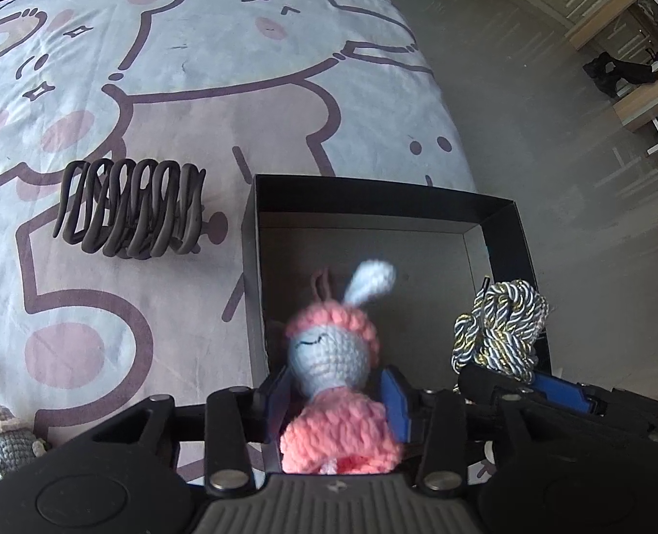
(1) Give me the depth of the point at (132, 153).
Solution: 9.5 inches
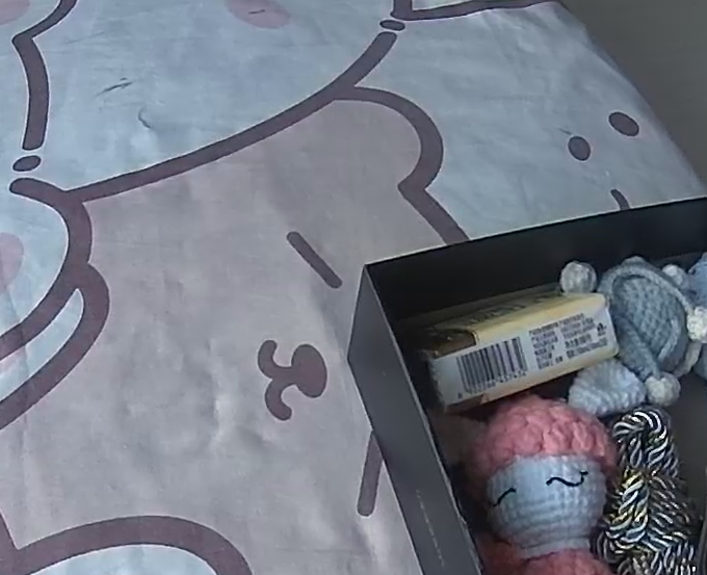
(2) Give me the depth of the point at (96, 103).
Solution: 16.1 inches
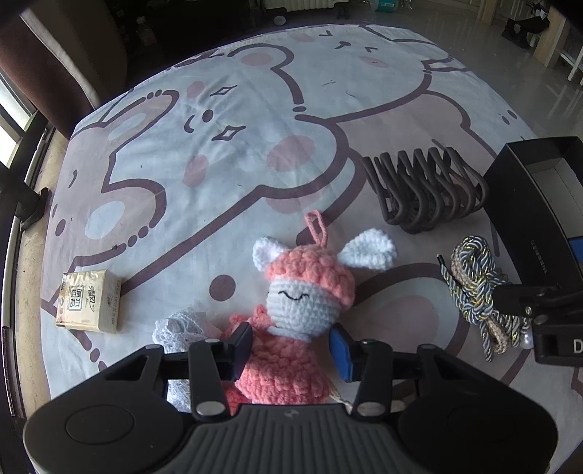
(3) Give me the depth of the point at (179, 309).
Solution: 7.9 inches
